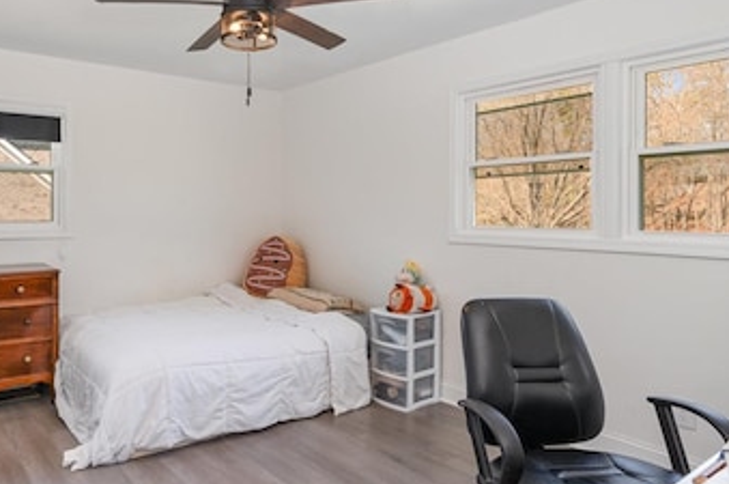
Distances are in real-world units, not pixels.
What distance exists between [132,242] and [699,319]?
3.71 metres

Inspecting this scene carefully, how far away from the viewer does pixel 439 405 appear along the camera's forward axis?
13.1 feet

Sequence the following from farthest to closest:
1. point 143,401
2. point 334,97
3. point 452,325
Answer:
1. point 334,97
2. point 452,325
3. point 143,401

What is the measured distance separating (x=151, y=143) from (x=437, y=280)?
252cm

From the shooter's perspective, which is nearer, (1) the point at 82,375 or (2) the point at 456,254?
(1) the point at 82,375

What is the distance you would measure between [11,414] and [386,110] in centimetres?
336

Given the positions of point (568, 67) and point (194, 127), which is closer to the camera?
point (568, 67)

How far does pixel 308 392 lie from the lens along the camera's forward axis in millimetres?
3539

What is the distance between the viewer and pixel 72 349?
128 inches

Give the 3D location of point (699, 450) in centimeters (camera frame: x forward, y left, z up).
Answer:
(310, -156, -99)

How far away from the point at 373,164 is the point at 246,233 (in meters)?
1.41

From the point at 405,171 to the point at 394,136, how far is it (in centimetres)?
28

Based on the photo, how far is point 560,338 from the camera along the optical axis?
2182 millimetres

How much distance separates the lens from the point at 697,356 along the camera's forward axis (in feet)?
10.1

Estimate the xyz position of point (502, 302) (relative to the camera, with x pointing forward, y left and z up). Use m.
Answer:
(2.19, -0.47, -0.21)

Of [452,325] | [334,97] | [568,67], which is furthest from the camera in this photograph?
[334,97]

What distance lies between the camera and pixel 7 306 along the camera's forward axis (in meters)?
3.19

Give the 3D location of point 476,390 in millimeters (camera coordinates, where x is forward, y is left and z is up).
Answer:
(2047, -356, -502)

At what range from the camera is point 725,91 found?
10.1 feet

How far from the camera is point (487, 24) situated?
3.63 m

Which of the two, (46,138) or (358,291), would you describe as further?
(358,291)

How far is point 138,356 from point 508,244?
2.32 metres

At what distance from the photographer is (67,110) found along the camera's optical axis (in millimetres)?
3906
